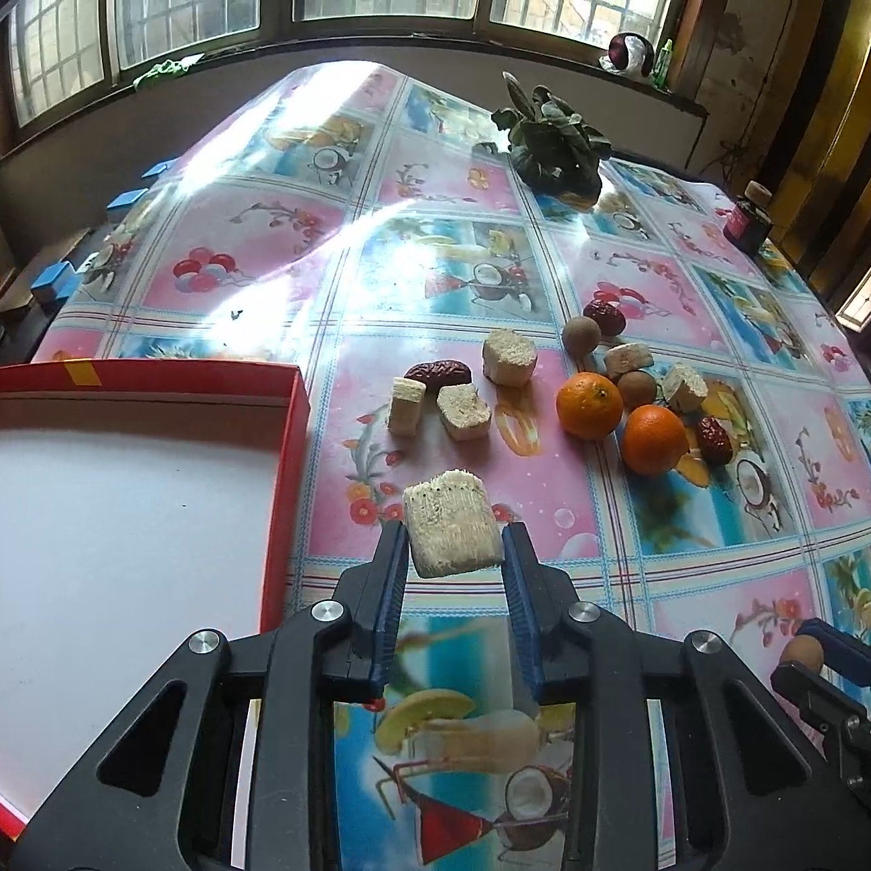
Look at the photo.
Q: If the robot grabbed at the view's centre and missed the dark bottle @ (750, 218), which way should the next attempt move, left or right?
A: right
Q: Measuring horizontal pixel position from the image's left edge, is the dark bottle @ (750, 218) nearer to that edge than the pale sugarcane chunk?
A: no
